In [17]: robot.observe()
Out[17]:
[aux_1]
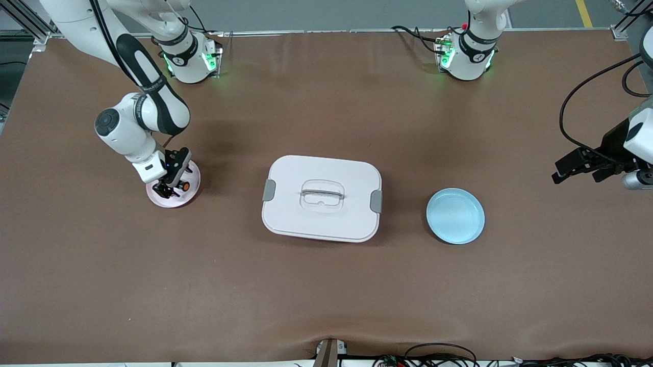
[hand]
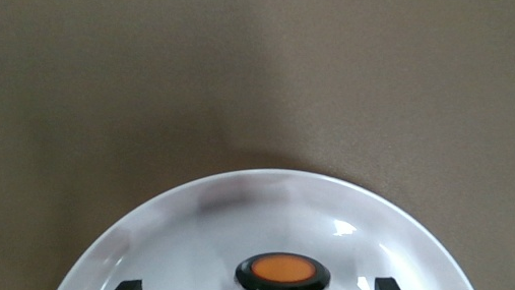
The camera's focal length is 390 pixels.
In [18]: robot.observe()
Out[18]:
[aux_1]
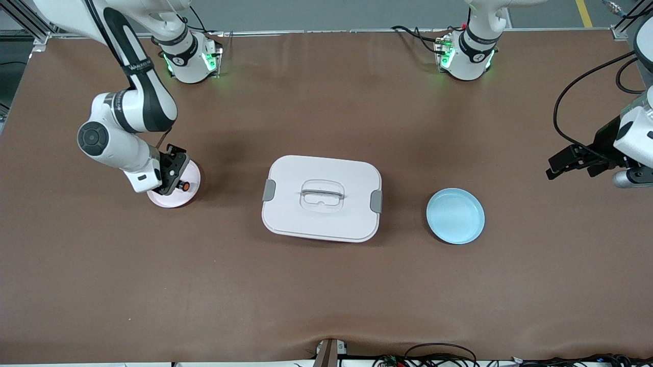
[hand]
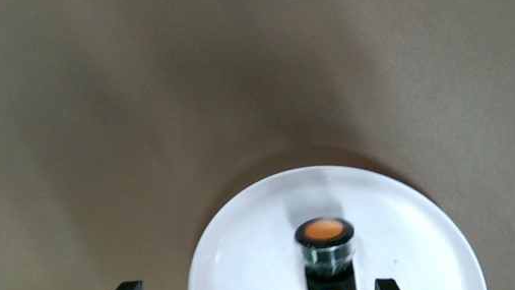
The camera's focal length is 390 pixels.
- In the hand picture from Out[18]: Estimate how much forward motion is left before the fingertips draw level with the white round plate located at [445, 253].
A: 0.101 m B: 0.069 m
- B: 0.069 m
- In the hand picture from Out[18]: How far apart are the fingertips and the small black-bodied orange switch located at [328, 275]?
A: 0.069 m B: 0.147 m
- A: 0.069 m
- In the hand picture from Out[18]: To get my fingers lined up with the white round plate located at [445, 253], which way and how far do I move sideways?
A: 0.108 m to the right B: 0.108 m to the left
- A: 0.108 m to the right
